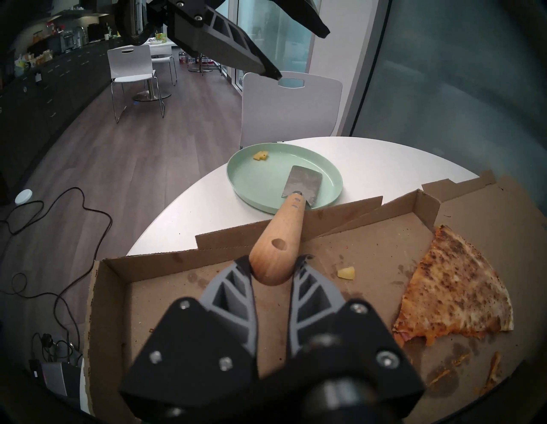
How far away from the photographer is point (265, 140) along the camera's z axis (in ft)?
3.079

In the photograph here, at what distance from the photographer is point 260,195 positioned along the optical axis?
0.304m

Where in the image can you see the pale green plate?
[246,189]

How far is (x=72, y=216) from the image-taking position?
1153 millimetres

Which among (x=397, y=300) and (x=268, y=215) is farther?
(x=268, y=215)

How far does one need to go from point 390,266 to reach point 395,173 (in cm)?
25.2

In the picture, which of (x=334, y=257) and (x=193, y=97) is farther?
(x=193, y=97)

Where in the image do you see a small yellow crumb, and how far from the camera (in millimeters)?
(260, 155), 378 millimeters

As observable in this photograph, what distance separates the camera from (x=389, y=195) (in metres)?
0.352

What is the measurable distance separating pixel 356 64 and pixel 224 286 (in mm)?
1161

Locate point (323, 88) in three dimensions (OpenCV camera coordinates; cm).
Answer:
(22.7, -51.3, 85.4)

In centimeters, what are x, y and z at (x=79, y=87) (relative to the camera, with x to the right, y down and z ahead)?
(-257.8, -161.7, 219.4)

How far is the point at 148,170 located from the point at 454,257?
185.1 centimetres

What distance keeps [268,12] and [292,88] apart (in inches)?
80.18

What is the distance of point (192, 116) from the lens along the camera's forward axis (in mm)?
2430

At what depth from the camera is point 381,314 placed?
0.629 ft

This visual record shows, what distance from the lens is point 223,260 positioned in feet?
0.715

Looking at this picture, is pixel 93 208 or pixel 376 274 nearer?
pixel 376 274

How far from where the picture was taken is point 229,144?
1.990 meters
